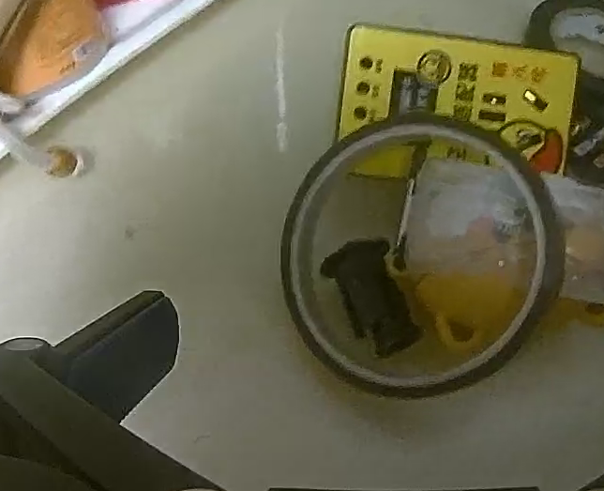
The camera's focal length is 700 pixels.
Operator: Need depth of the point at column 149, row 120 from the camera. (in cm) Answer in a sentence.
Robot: The camera is 28.1 cm from the point at column 149, row 120.
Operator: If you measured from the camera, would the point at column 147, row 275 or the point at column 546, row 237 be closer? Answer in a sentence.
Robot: The point at column 546, row 237 is closer.
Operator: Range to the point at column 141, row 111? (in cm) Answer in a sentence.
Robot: I'd say 28.3 cm.
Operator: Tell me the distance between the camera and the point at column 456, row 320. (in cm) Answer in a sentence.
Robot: The point at column 456, row 320 sits about 21.3 cm away.
